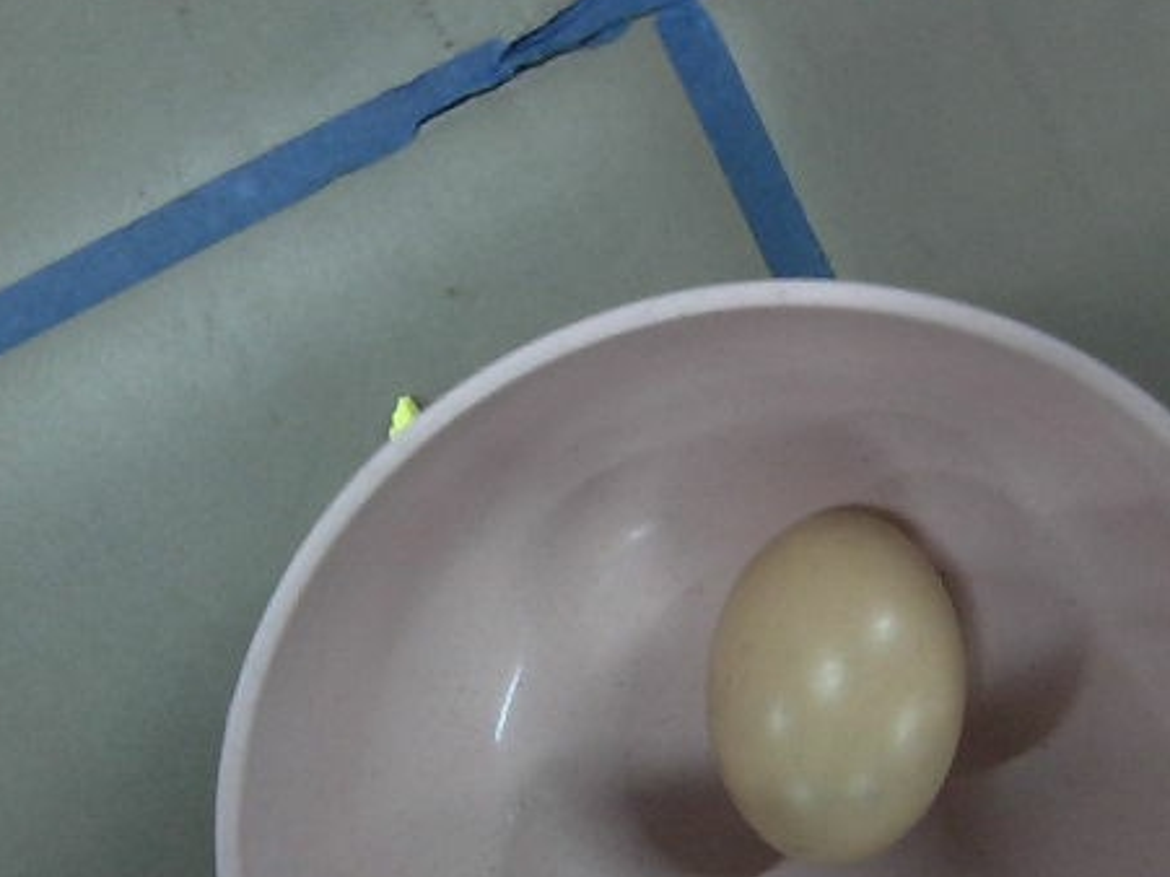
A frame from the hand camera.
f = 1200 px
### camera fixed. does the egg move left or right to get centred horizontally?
left

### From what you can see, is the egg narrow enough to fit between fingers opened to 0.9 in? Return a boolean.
false

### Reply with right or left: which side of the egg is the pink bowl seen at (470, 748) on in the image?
left

